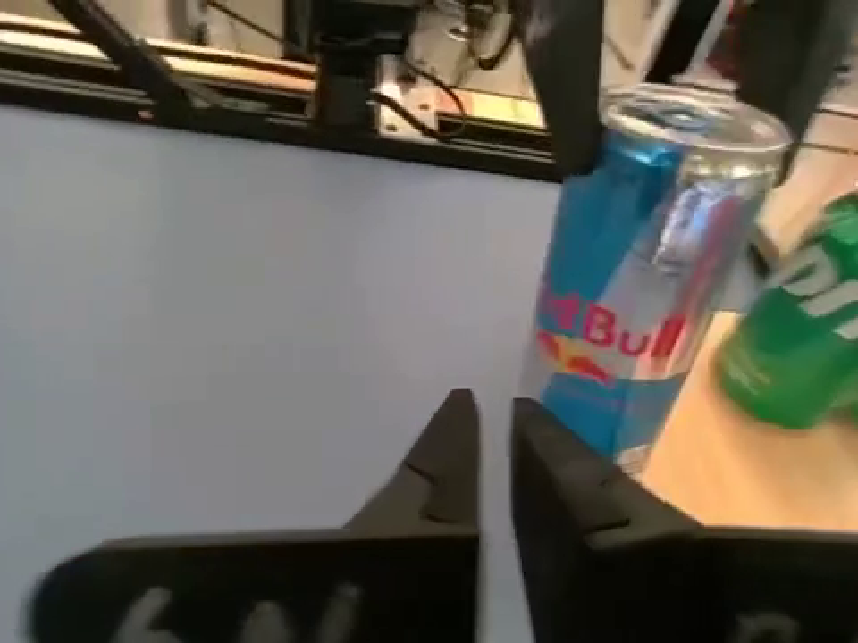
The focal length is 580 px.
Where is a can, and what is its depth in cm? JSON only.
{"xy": [656, 213], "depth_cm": 15.1}
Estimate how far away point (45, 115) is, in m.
0.461
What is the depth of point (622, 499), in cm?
6.8
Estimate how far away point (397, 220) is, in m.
0.453
